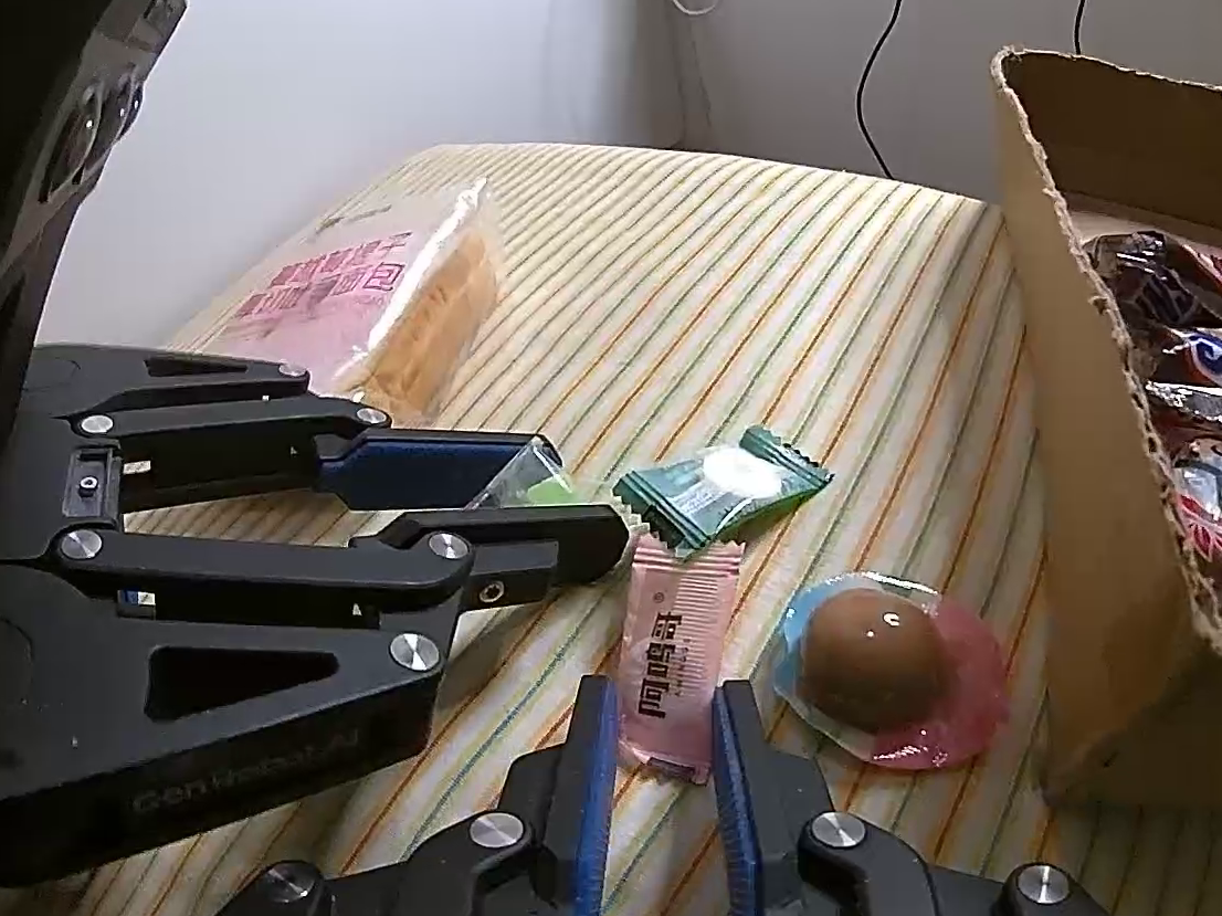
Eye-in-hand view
Set the gripper width for the pink sachet at (680, 604): how wide is it? roughly 2.0 cm
Which object, the pink sachet at (680, 604) or the cardboard box, has more distance to the camera? the pink sachet
What's the distance between the pink sachet at (680, 604) and the cardboard box at (1170, 705)? roughly 9.0 cm
